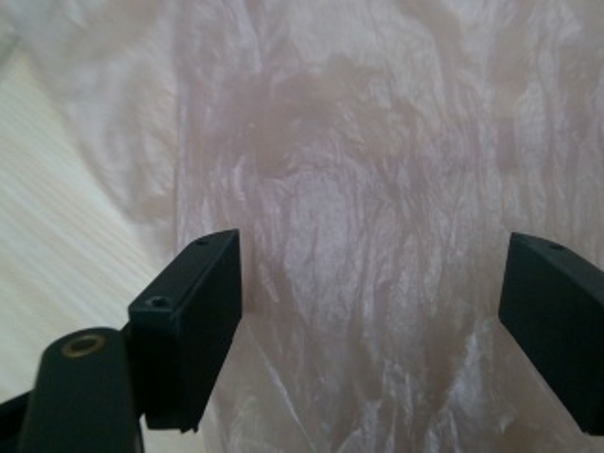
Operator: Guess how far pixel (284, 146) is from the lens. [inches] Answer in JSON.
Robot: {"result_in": 5}
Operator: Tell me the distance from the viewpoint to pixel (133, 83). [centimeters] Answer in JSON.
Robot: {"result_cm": 14}
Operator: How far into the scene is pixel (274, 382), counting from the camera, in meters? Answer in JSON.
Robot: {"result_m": 0.12}
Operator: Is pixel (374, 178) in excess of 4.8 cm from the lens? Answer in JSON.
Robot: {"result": true}
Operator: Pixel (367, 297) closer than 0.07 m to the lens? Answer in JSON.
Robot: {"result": false}
